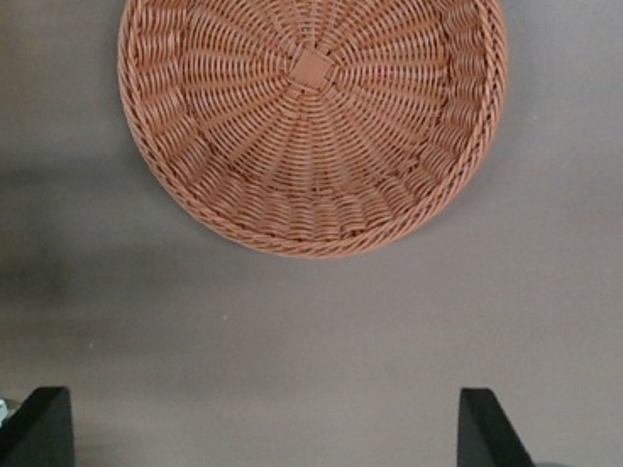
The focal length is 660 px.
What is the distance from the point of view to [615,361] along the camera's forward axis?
0.605m

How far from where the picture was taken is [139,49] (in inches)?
19.88

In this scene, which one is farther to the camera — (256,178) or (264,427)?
(264,427)

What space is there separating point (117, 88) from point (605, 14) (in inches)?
15.88

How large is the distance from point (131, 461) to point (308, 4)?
1.579 ft

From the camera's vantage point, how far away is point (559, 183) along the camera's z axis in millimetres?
553

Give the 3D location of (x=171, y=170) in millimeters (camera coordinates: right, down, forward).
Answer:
(-112, -52, 528)

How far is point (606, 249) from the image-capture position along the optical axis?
569 mm

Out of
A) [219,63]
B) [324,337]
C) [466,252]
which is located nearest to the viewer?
[219,63]

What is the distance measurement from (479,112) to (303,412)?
1.103 feet

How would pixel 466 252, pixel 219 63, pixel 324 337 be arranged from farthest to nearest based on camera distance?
pixel 324 337 → pixel 466 252 → pixel 219 63

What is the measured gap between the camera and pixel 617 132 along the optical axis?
21.04 inches

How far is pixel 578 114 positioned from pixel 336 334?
0.943ft

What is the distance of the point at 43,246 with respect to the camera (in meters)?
0.609

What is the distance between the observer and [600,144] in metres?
0.539

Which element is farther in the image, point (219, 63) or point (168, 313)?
point (168, 313)

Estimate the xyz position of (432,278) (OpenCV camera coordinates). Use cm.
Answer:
(10.8, 3.9, 59.1)

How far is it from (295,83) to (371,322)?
22.9cm

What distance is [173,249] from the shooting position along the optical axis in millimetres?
601

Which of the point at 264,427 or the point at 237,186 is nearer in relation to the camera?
the point at 237,186

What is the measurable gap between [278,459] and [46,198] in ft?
1.105

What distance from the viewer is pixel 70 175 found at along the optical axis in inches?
22.97

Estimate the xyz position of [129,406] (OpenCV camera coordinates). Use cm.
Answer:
(-17.9, 17.0, 66.1)
